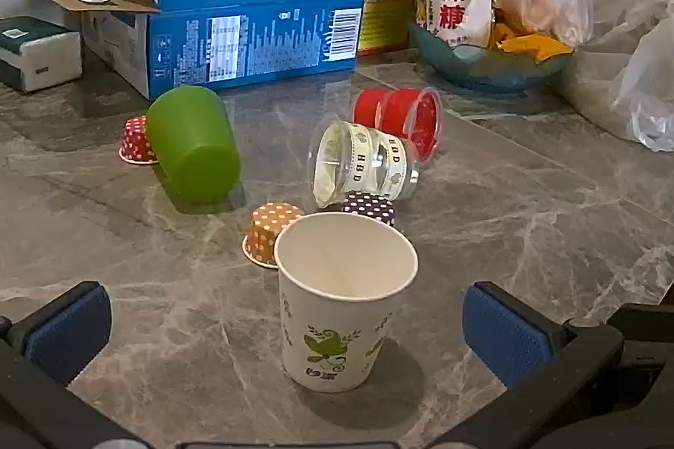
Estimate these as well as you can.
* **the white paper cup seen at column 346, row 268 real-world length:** 9 centimetres.
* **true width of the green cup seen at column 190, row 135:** 6 centimetres.
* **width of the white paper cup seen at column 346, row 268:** 6 centimetres.
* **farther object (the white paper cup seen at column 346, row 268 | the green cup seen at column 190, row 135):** The green cup.
